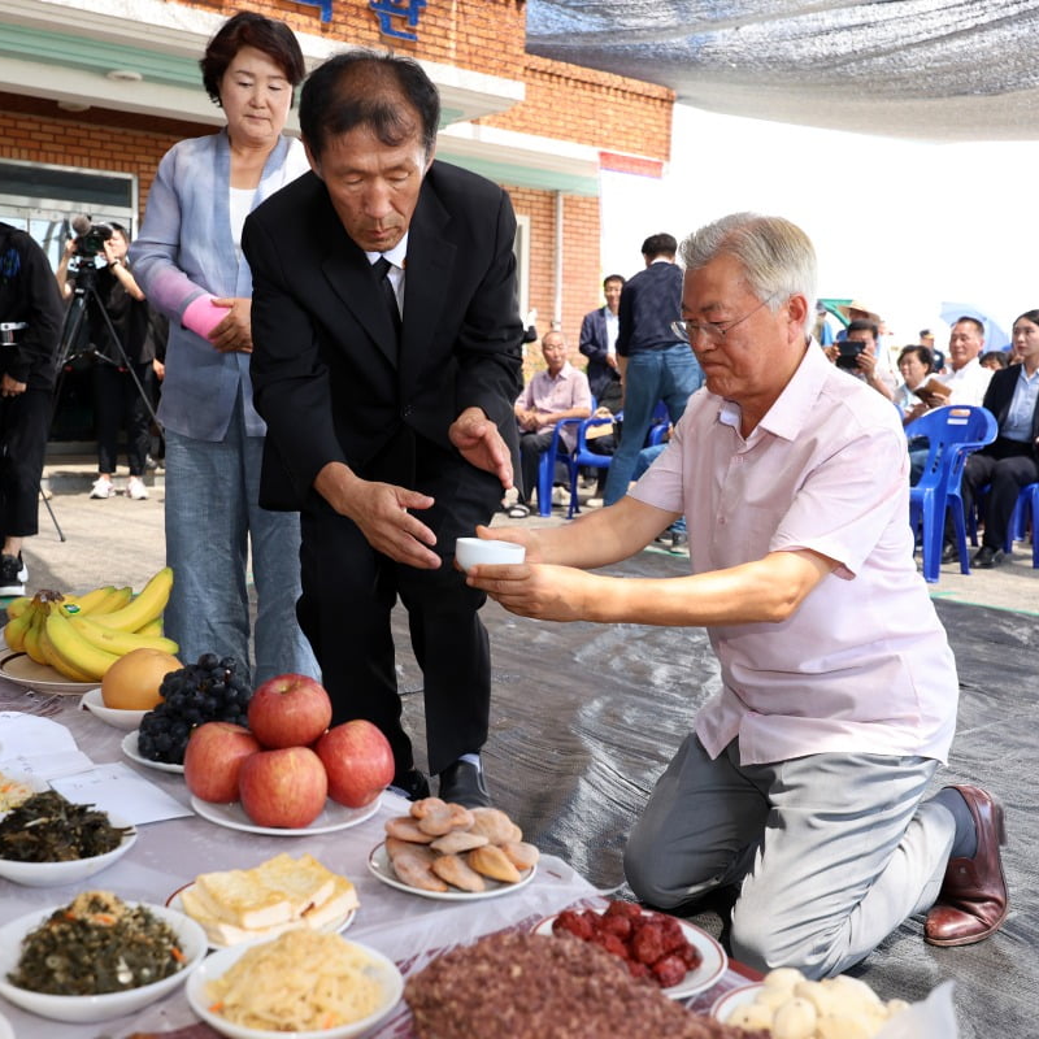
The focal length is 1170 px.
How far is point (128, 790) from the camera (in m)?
1.778
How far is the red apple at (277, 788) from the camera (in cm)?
165.8
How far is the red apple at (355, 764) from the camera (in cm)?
173.9
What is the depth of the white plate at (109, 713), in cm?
213.1
